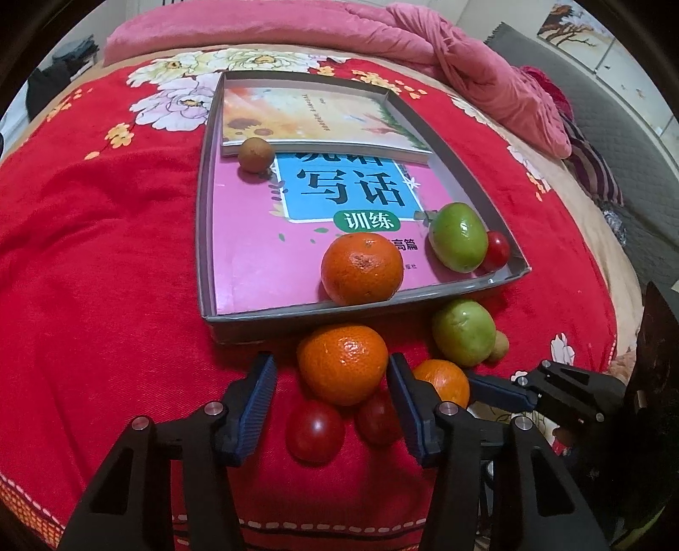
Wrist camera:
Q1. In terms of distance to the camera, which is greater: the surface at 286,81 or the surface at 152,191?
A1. Looks like the surface at 286,81.

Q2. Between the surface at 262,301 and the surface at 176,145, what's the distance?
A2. That's roughly 158 millimeters.

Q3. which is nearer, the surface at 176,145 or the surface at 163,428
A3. That's the surface at 163,428.

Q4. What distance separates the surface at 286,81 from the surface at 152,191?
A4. roughly 215 millimeters

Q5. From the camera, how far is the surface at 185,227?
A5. 139 millimeters.

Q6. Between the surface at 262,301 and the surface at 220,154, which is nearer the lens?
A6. The surface at 262,301 is closer.

